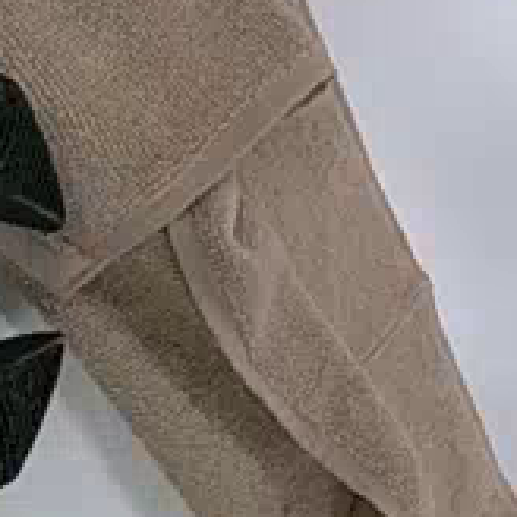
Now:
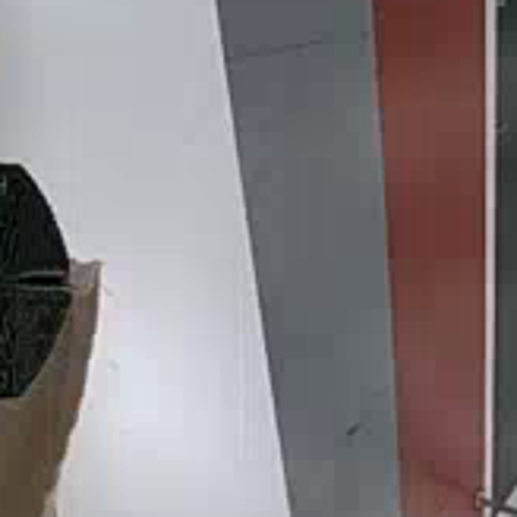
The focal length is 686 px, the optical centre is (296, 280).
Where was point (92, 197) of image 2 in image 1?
out of view
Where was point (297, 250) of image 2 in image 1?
hidden
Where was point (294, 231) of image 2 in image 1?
hidden
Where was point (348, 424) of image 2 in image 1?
out of view
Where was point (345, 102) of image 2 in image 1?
out of view
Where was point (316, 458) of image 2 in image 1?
hidden
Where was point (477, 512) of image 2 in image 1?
out of view
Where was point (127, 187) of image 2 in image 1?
out of view
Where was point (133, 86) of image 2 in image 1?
out of view
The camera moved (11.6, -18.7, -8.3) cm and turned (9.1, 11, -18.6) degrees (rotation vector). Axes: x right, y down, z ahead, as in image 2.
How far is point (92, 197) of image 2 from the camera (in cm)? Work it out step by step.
Match in image 1: out of view, so can't triangulate
Depth ≈ 38.3 cm
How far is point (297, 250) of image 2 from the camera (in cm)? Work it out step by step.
Match in image 1: hidden, so can't triangulate
Depth ≈ 190.4 cm
